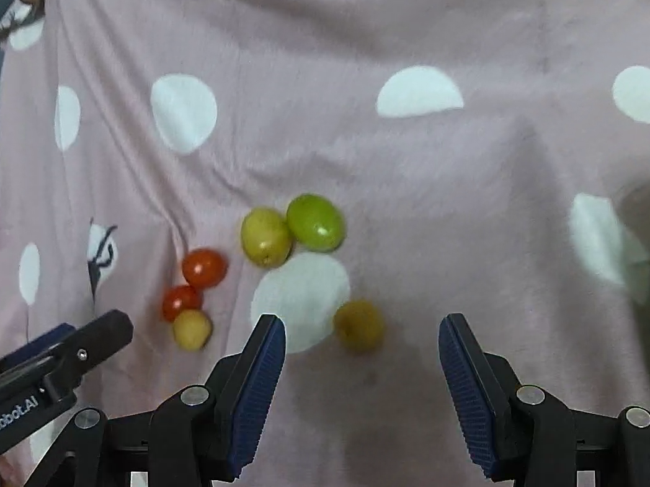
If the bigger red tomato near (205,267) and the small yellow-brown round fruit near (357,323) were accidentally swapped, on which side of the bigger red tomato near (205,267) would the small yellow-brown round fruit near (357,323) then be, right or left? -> left
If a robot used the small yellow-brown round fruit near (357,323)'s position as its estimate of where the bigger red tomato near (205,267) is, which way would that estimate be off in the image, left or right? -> right
